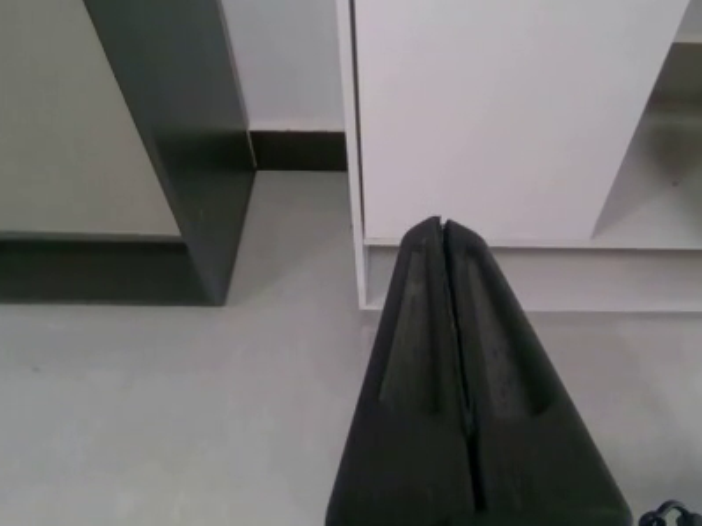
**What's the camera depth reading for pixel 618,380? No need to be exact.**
62 cm.

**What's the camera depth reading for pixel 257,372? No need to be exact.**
65 cm.

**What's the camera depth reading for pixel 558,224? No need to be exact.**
55 cm.

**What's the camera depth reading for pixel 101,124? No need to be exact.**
49 cm.

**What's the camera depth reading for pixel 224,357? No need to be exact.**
66 cm.

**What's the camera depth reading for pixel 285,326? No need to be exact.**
69 cm.

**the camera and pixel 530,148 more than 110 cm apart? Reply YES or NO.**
NO.

